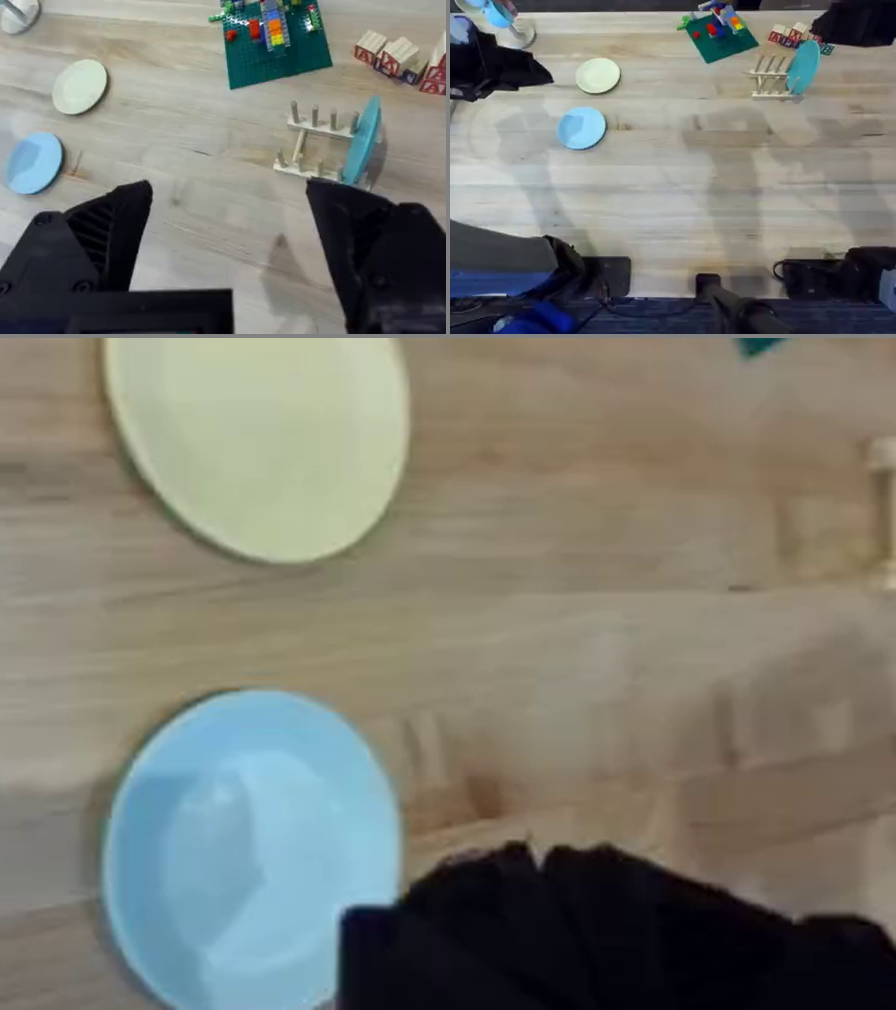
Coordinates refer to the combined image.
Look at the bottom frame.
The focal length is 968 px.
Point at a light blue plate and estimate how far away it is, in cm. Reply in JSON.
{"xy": [245, 851], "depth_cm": 32.9}
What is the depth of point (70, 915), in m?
0.300
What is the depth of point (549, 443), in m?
0.406
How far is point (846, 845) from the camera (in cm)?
55.4
